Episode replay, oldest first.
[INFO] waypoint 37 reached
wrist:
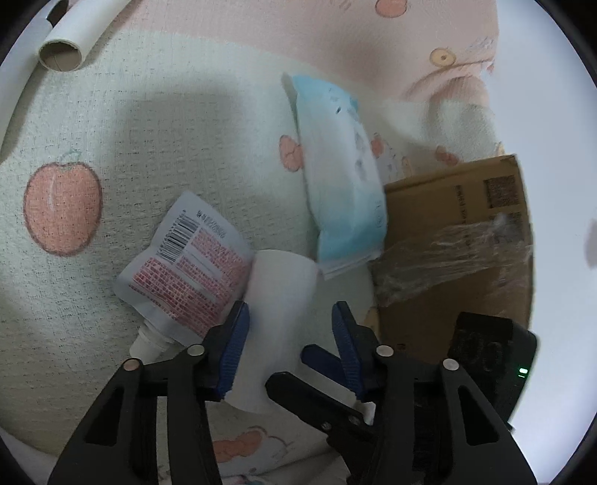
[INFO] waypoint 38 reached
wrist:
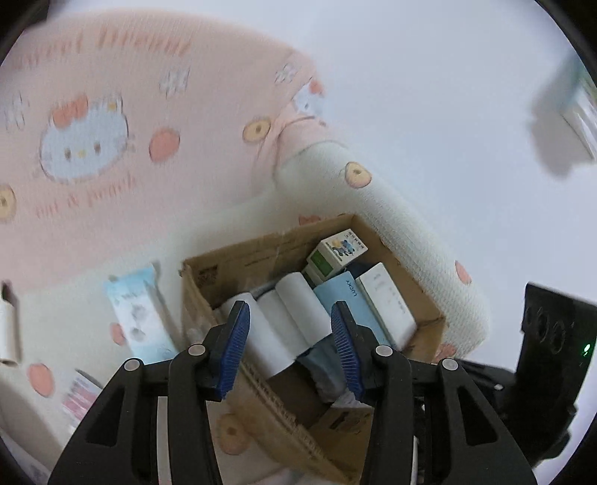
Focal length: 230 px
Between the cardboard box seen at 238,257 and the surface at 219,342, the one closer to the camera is the surface at 219,342.
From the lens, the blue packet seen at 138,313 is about 25 cm away.
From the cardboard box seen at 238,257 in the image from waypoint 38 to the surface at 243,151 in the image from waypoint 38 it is 34 cm.
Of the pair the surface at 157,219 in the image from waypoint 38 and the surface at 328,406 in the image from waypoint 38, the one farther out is the surface at 157,219 in the image from waypoint 38.
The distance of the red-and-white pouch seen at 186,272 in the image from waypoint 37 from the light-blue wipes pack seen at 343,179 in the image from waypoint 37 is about 13 cm.
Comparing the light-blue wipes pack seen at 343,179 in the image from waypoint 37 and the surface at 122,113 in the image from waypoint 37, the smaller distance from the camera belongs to the surface at 122,113 in the image from waypoint 37.
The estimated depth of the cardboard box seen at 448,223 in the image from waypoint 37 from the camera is 18 cm.
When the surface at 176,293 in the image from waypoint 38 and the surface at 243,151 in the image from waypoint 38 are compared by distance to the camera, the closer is the surface at 176,293 in the image from waypoint 38.
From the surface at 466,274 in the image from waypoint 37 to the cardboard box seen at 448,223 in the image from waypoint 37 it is 5 cm.
